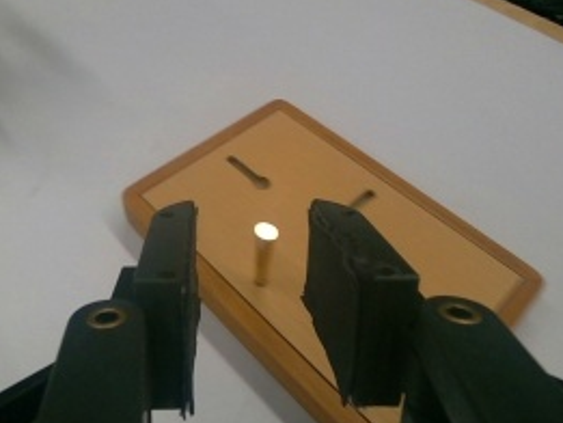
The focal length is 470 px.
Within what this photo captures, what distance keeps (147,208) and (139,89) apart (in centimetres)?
12.1

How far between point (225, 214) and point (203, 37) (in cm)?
18.6

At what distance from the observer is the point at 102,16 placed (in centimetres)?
35.9

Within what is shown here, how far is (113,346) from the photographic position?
0.06 m

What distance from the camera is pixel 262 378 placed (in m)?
0.21

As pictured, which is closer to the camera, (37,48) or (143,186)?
(143,186)

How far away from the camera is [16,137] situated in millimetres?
272

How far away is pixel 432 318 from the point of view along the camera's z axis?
0.238 feet

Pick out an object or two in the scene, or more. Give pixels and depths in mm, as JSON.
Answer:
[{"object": "small brass peg", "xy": [264, 249], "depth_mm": 197}]

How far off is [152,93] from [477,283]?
225mm

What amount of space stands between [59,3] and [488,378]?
1.360ft

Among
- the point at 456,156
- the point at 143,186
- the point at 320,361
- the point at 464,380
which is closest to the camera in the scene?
the point at 464,380

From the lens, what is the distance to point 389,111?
0.33m

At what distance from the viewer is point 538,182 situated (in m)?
0.30

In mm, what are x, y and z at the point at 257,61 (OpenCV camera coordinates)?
(-18, -111, 346)

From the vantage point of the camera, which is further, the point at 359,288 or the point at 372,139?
the point at 372,139

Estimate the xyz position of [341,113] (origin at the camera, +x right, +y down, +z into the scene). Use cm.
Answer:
(3.9, -6.6, 32.1)

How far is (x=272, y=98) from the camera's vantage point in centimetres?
32.2
